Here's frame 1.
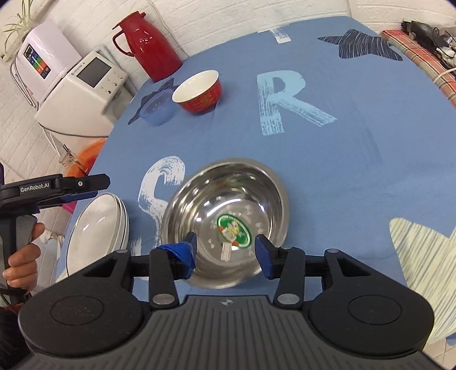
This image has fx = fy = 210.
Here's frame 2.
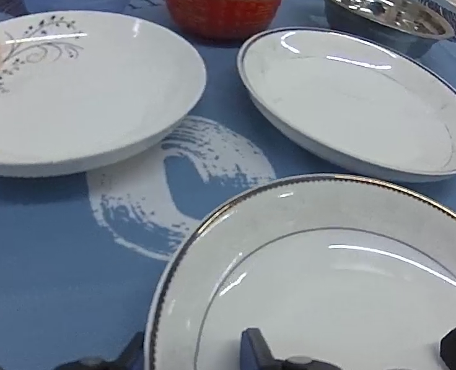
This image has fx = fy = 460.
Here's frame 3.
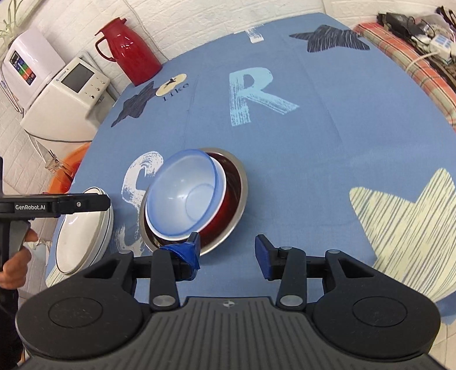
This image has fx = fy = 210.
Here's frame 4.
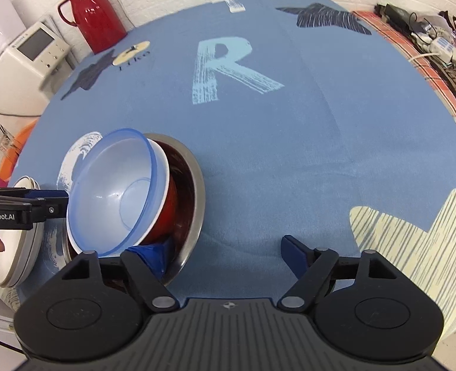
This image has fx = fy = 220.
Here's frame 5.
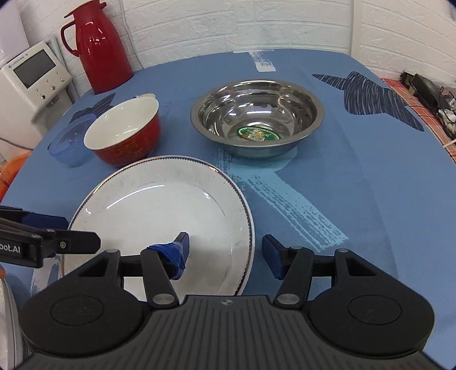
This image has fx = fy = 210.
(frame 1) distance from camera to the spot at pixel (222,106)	41.0 centimetres.
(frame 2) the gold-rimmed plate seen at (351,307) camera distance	18.5 centimetres.
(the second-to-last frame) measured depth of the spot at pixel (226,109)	24.7 centimetres.
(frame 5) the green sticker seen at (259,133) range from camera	25.3 centimetres.
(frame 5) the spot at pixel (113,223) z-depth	19.0 centimetres.
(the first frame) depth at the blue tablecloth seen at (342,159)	23.9 centimetres.
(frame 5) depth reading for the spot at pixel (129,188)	20.6 centimetres.
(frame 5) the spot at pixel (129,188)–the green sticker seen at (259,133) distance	16.2 centimetres.
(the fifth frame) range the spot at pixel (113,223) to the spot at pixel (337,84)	43.1 centimetres.
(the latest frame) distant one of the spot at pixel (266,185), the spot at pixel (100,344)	The spot at pixel (266,185).
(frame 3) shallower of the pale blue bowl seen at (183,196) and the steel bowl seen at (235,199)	The steel bowl.
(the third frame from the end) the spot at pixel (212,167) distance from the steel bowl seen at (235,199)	4.2 centimetres.
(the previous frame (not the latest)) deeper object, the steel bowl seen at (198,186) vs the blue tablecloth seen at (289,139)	The blue tablecloth.
